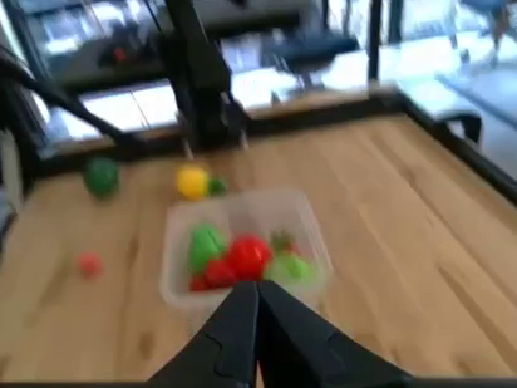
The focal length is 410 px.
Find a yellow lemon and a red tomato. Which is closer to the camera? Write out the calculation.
Yellow lemon: at (192, 176), depth ≈ 62.4 cm
Red tomato: at (247, 256), depth ≈ 45.0 cm
Comparison: 45.0 < 62.4
Closer: red tomato
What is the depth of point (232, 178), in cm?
66.8
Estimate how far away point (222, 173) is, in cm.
68.8
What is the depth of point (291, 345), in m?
0.070
